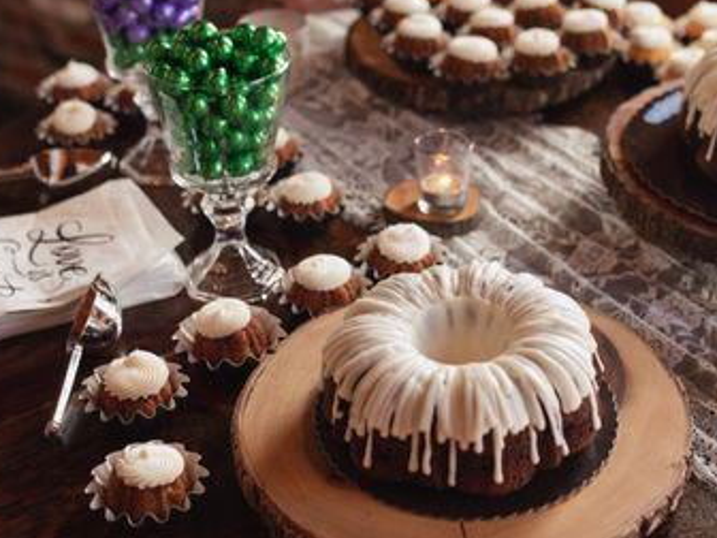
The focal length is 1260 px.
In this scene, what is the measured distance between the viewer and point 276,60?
131 cm

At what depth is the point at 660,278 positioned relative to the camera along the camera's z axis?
141cm

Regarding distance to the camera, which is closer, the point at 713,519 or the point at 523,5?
the point at 713,519

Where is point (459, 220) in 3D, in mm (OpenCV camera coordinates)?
(122, -58, 1501)

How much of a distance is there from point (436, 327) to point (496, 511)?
0.59ft

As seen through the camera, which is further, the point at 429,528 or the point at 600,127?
the point at 600,127

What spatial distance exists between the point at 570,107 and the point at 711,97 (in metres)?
0.39

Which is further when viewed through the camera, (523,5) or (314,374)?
(523,5)

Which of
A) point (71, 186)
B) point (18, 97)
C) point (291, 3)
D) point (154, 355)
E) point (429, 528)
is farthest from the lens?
point (18, 97)

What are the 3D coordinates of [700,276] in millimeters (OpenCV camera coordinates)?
(387, 8, 1406)

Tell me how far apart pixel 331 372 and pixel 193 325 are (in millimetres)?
265

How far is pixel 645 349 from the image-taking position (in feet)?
3.91

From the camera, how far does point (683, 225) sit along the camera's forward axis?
1298 mm

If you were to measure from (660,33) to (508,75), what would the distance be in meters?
0.23

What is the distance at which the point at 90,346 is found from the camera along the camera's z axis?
1.34 metres

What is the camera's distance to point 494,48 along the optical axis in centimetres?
168

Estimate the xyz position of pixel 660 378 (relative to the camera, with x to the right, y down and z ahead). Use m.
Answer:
(0.28, 0.10, 1.15)

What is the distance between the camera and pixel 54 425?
121cm

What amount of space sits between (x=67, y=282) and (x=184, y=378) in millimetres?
230

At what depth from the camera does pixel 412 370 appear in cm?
103

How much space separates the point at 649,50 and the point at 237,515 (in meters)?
0.94

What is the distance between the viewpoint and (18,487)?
1.17 metres

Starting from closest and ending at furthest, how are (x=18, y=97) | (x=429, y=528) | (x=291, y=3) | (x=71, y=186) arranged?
(x=429, y=528) → (x=71, y=186) → (x=291, y=3) → (x=18, y=97)
